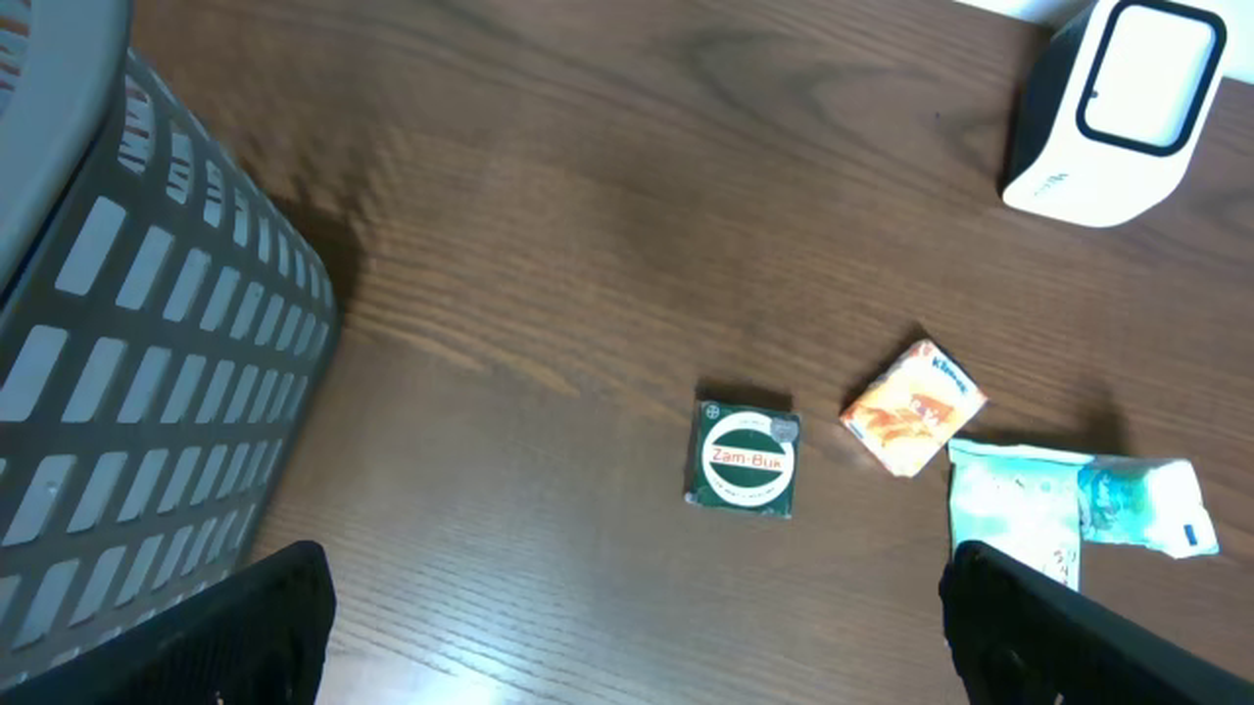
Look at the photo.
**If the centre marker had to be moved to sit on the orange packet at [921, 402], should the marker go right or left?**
right

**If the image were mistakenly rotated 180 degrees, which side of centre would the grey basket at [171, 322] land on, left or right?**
right

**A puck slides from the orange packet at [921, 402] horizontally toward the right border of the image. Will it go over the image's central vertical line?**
no

